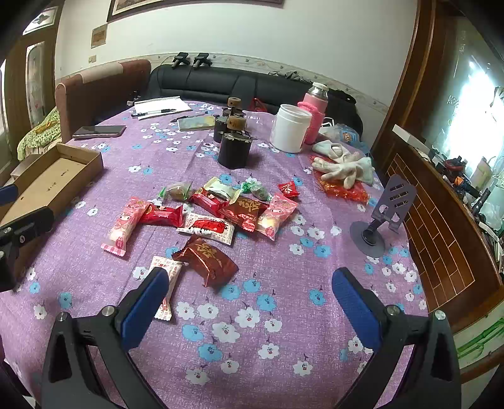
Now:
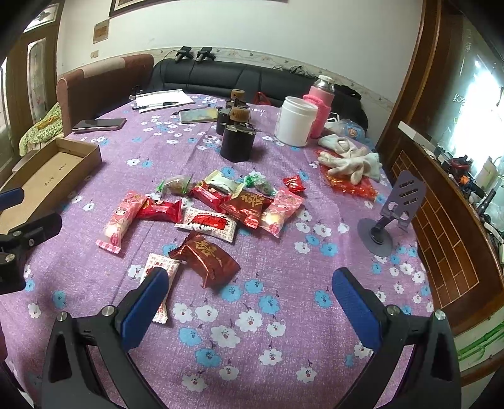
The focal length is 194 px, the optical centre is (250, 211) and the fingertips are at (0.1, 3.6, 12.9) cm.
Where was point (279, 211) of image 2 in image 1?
[274, 216]
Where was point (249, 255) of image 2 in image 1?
[247, 257]
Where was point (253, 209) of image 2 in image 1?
[250, 214]
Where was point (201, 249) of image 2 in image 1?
[202, 251]
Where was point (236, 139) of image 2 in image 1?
[233, 147]
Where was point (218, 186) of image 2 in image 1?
[217, 192]
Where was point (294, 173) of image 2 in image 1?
[289, 179]
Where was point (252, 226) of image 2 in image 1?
[249, 229]
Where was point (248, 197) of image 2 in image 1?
[245, 202]
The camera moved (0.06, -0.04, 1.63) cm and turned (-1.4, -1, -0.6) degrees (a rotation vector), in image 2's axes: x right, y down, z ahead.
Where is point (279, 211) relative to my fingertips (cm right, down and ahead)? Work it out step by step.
Match in image 1: (274, 216)
Lens distortion: small
Without the rotation = (274, 216) rotated by (1.4, 1, 0.6) degrees = (277, 212)
Shift in x = 277 - 279 = -2 px, too small to triangulate
Depth by eye: about 25.1 cm
Right of the camera = (x - centre x) * depth / focal length = (279 - 250) * 25.1 / 194 = 3.8 cm
Down from the camera = (y - centre y) * depth / focal length = (211 - 211) * 25.1 / 194 = 0.0 cm
Offset = (right, down, depth) - fingertips = (3.8, 0.0, 25.1) - (0.1, 3.6, 12.9) = (3.7, -3.6, 12.2) cm
Between the fingers? no
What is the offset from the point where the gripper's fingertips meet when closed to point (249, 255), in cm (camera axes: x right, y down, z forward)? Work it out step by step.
Match in image 1: (247, 257)
Lens distortion: small
Without the rotation = (247, 257) rotated by (1.4, 1, 0.6) degrees = (250, 252)
Shift in y = 252 - 255 = -3 px, too small to triangulate
Depth by eye: about 22.2 cm
Right of the camera: about -0.2 cm
Down from the camera: about 5.2 cm
Offset = (right, down, depth) - fingertips = (-0.2, 5.2, 22.2) - (0.1, 3.6, 12.9) = (-0.3, 1.6, 9.3) cm
Between the fingers? no
